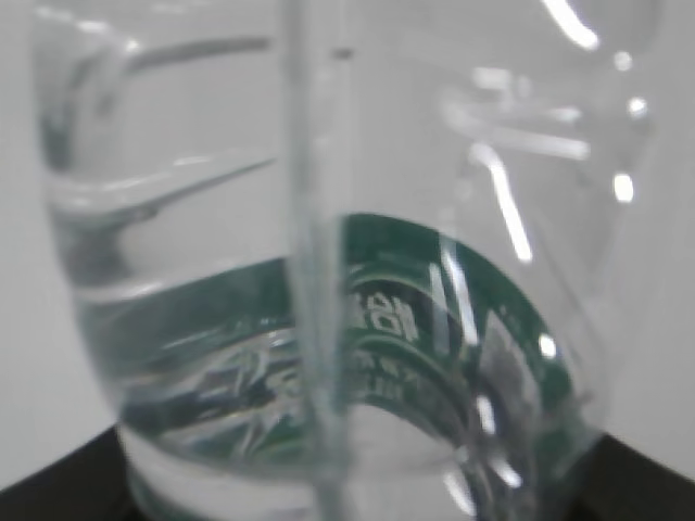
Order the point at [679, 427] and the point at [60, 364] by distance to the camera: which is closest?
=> the point at [679, 427]
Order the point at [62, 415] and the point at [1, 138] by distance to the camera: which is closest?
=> the point at [1, 138]
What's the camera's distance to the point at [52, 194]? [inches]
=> 12.1 in
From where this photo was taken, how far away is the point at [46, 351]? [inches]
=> 12.5 in
